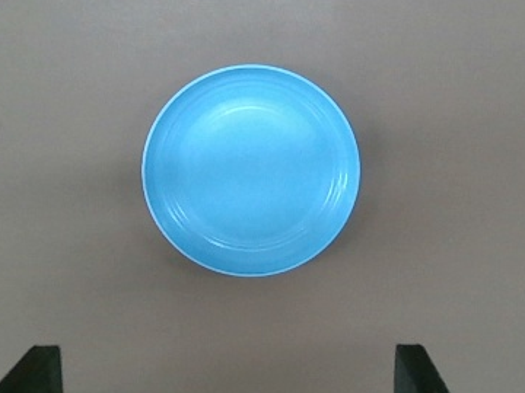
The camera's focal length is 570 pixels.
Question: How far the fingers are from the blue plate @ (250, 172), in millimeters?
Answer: about 370 mm

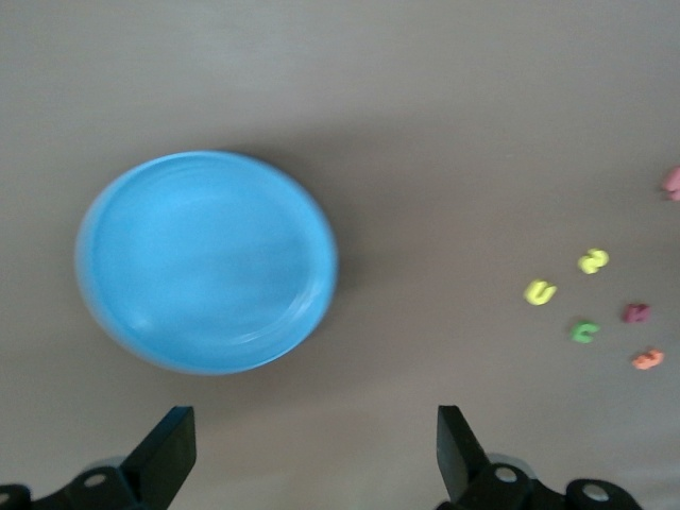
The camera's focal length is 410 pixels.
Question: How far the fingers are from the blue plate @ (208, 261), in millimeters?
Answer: about 223 mm

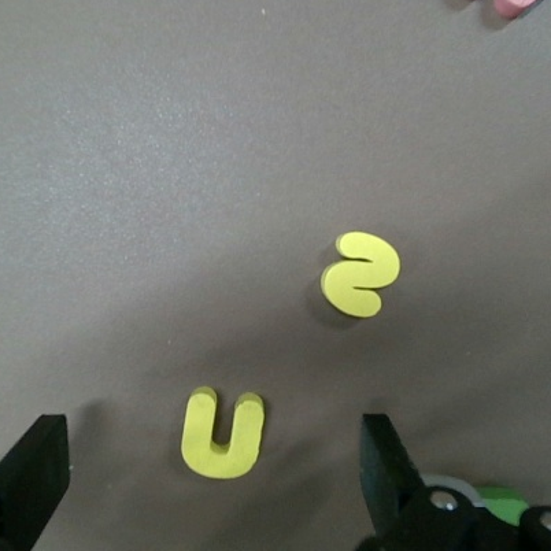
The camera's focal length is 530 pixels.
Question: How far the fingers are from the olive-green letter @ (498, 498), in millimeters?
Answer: about 88 mm

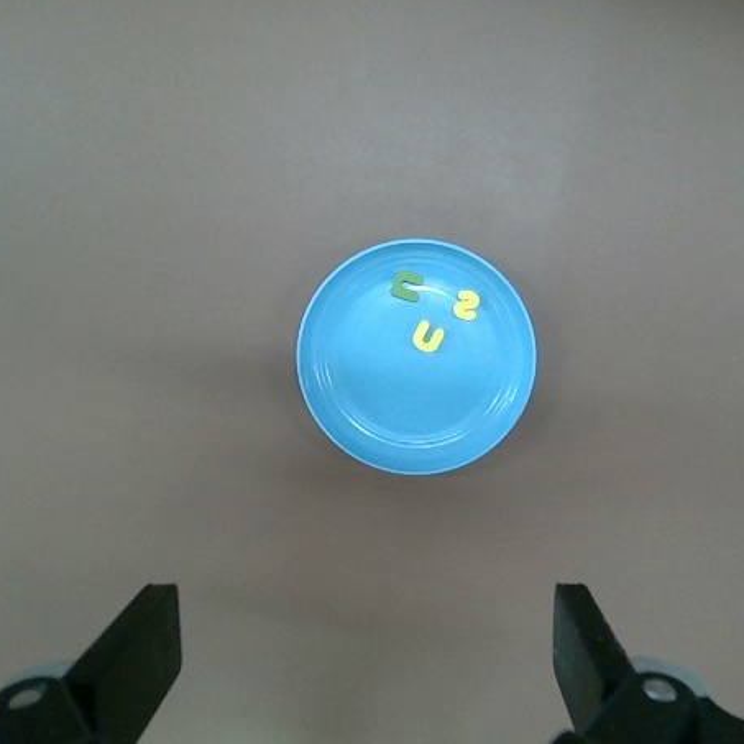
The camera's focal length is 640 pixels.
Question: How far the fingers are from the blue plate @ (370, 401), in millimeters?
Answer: about 388 mm

